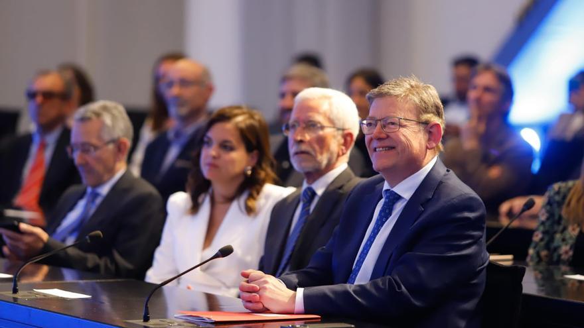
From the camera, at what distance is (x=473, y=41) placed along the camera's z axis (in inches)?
747

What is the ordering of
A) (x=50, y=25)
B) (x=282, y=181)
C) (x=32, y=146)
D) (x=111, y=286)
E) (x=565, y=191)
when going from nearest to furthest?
1. (x=111, y=286)
2. (x=565, y=191)
3. (x=282, y=181)
4. (x=32, y=146)
5. (x=50, y=25)

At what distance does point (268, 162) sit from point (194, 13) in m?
10.2

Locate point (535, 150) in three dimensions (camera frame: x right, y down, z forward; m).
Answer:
(1.58, -0.09, 12.70)

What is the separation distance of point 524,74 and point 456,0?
6.19 ft

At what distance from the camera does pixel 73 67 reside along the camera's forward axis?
51.7 feet

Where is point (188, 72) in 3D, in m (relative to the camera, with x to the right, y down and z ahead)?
(-0.74, -0.65, 13.84)

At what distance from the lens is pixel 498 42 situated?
18562 millimetres

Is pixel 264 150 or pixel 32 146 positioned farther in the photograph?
pixel 32 146

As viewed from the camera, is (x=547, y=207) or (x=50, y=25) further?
(x=50, y=25)

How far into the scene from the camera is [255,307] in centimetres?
618

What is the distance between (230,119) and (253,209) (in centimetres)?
48

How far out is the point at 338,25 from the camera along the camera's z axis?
20.0m

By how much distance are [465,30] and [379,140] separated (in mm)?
12673

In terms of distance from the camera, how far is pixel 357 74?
13.6 m

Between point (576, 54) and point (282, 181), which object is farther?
point (576, 54)

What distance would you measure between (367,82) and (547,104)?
431cm

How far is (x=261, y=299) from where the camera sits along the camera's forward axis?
6164 mm

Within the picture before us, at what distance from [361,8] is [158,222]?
10.7 metres

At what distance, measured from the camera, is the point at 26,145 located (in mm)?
14773

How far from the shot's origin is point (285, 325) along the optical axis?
563 cm

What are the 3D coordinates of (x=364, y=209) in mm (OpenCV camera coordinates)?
(254, 162, 6895)

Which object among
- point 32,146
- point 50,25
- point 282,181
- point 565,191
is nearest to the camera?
point 565,191
